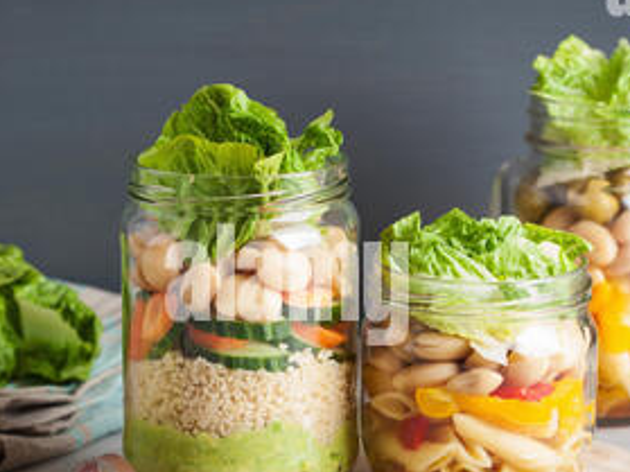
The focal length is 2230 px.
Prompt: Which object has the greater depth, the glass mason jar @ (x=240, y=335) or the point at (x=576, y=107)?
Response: The point at (x=576, y=107).

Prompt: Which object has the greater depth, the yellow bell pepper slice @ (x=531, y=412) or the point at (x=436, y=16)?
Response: The point at (x=436, y=16).

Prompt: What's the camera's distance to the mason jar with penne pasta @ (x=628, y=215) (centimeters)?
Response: About 96.1 cm.

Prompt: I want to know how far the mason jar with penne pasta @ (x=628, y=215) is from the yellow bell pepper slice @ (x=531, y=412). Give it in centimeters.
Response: About 14.8 cm.

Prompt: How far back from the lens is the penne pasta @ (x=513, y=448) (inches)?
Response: About 33.5 in.

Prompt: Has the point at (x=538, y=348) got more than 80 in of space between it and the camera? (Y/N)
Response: N.

